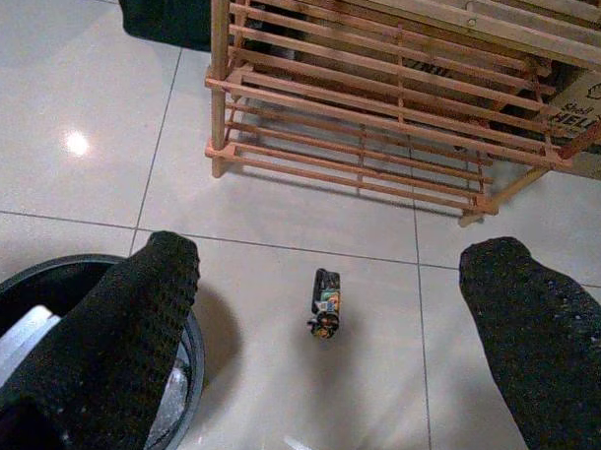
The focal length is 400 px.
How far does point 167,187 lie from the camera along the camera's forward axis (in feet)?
2.451

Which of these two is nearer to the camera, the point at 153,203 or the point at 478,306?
the point at 478,306

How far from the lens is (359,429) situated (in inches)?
25.39

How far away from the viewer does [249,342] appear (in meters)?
0.668

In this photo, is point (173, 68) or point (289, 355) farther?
point (173, 68)

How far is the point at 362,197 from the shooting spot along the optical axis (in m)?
0.818

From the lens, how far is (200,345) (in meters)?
0.434

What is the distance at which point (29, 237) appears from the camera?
0.657 metres

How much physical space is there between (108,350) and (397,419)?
0.697 metres

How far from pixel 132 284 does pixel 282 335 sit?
2.072 ft

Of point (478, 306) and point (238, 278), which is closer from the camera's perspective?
point (478, 306)

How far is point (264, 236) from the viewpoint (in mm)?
747

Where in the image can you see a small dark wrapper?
(325, 301)

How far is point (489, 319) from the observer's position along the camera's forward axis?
8.8 centimetres

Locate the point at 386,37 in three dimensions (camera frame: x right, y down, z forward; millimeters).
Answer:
(145, -315, 660)

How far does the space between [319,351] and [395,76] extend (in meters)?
0.477

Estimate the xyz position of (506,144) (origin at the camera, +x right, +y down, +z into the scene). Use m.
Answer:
(0.329, -0.129, 0.625)

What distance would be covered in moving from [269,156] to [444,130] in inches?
12.55
